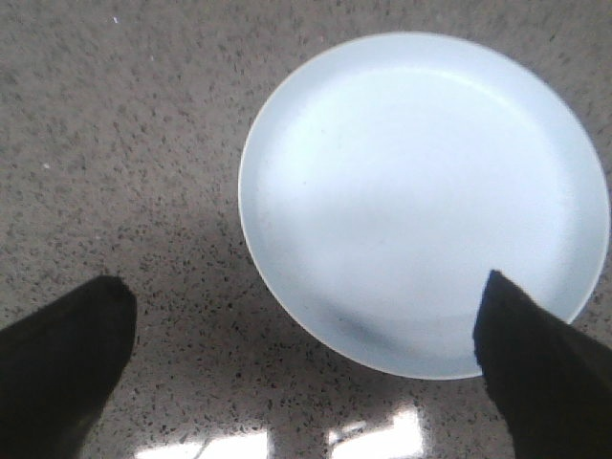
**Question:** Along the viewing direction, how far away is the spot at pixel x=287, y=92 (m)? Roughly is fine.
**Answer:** 0.25 metres.

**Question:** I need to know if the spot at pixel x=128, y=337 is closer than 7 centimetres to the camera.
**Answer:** No.

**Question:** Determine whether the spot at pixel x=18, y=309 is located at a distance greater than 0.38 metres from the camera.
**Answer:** No.

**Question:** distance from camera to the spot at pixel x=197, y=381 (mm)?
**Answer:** 222 millimetres.

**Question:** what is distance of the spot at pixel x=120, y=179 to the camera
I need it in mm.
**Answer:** 254 millimetres.

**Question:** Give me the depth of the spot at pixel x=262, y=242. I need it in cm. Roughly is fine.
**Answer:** 23 centimetres.

